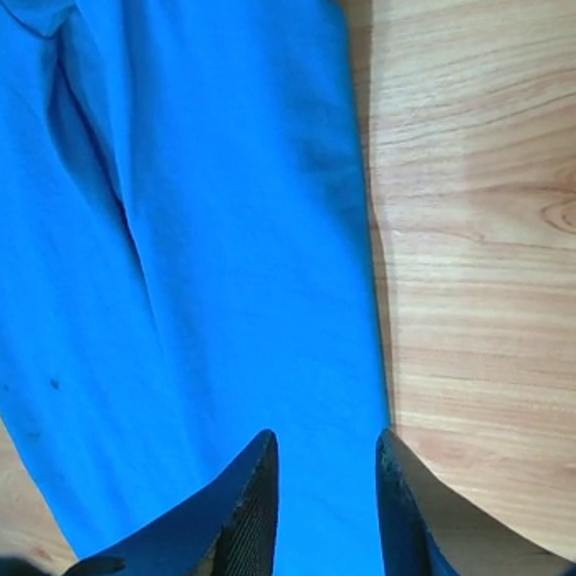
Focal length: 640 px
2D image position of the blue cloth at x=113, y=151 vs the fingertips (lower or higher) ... higher
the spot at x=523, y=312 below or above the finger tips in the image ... above
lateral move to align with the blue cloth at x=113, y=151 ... left by 3.0 inches
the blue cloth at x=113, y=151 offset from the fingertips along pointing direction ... 4.7 inches
